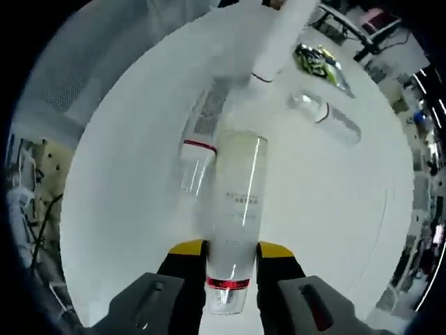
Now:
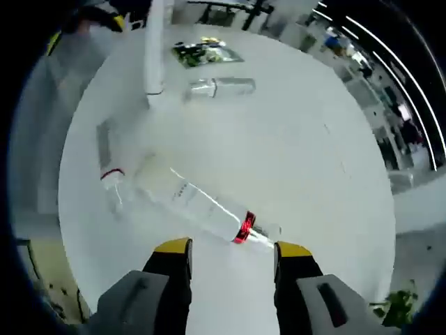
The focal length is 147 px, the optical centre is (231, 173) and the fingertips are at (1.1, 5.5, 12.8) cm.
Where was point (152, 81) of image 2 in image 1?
[267, 65]
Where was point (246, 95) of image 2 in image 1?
[347, 142]
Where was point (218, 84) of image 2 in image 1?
[330, 113]
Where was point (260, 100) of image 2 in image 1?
[355, 154]
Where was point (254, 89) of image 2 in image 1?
[357, 141]
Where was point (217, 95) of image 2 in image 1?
[323, 123]
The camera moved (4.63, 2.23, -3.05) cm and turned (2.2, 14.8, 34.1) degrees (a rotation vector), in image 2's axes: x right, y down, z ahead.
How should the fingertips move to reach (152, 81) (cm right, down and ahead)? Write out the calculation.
Match in image 1: (267, 65)
Lens distortion: too large to triangulate
Depth: about 13.8 cm
Right of the camera: about -9.9 cm
Down from the camera: about -11.6 cm
From the fingertips = (right, down, depth) - fingertips = (-9.9, -11.6, 13.8) - (1.1, 5.5, 12.8) = (-11.0, -17.1, 1.0) cm
Between the fingers? no
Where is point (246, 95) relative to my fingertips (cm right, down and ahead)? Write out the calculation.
Match in image 1: (347, 142)
Lens distortion: too large to triangulate
Depth: about 25.1 cm
Right of the camera: about 2.8 cm
Down from the camera: about -14.8 cm
From the fingertips = (right, down, depth) - fingertips = (2.8, -14.8, 25.1) - (1.1, 5.5, 12.8) = (1.7, -20.3, 12.3) cm
Between the fingers? no
